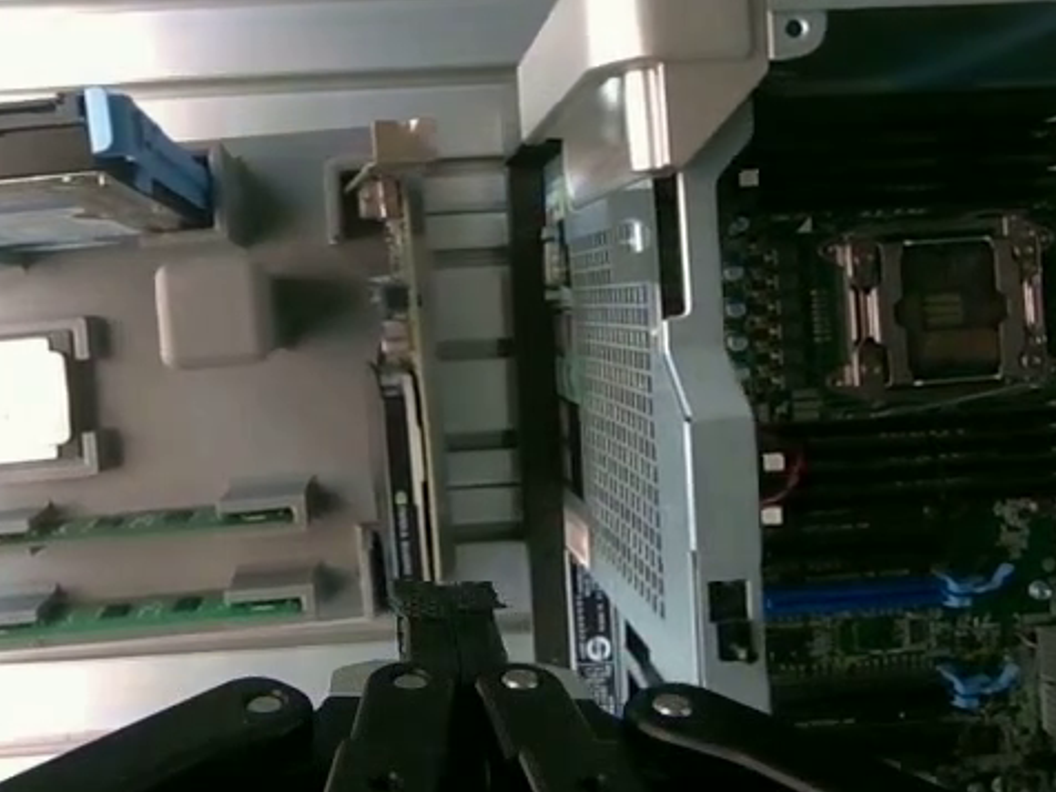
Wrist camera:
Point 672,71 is 6.6 inches above the table.
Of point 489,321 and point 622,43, point 489,321 is lower.
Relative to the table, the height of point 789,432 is 0.7 inches.
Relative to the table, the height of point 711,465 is 6.6 inches.
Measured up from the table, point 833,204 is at 0.8 inches.
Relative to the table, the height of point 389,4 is 0.0 inches.
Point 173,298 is 5.7 inches above the table.
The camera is 14.9 inches above the table.
